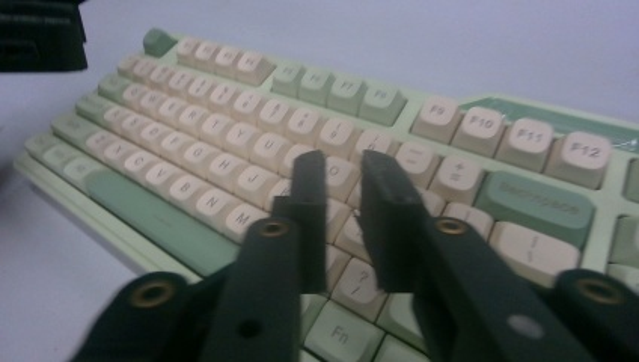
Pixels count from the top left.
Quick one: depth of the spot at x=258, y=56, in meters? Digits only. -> 0.195
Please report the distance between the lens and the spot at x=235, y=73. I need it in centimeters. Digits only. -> 19.8
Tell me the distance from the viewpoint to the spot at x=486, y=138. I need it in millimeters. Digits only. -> 135
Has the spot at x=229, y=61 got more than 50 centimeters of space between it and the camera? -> no
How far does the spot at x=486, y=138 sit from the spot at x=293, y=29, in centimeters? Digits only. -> 20.9
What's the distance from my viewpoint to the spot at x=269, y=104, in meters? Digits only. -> 0.173
